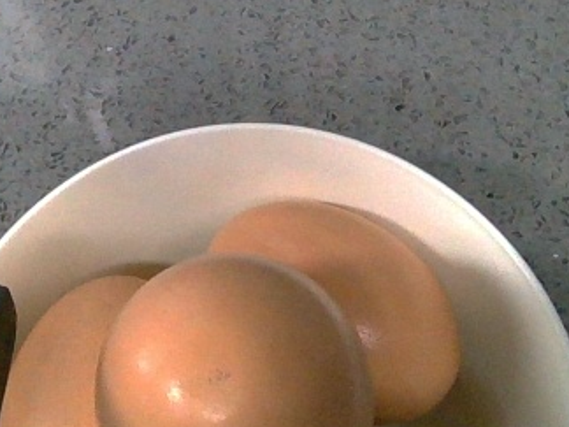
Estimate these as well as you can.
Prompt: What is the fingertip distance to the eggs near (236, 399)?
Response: That's about 18 millimeters.

